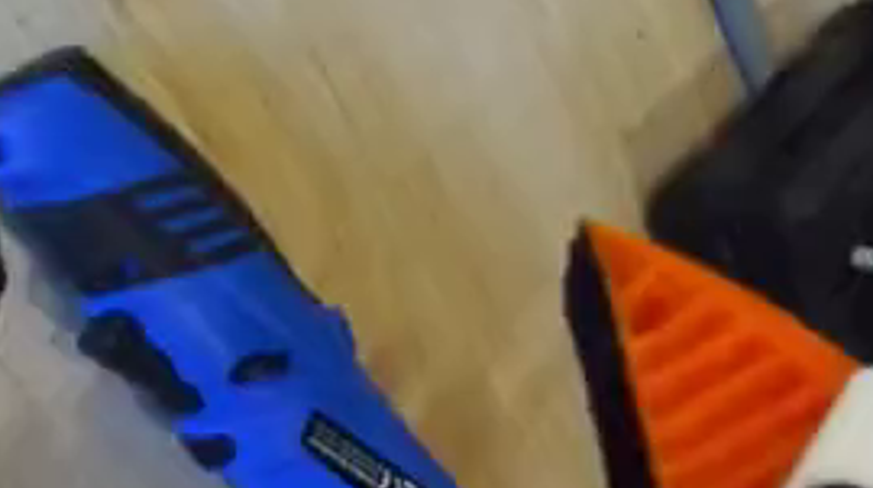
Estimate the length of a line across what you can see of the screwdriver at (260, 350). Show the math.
Real size ≈ 4.8 cm
Opposite edges: (170, 430), (318, 300)
Size in the image = √((318 − 170)² + (430 − 300)²) = 197 px
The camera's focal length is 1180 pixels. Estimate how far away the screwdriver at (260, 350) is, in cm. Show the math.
Depth = focal length × real size / size in the image = 1180 × 4.8 / 197 = 28.8 cm
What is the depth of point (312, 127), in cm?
33.9
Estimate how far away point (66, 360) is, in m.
0.296
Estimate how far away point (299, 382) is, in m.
0.288
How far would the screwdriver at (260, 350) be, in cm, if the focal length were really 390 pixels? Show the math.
Depth = focal length × real size / size in the image = 390 × 4.8 / 197 = 9.5 cm
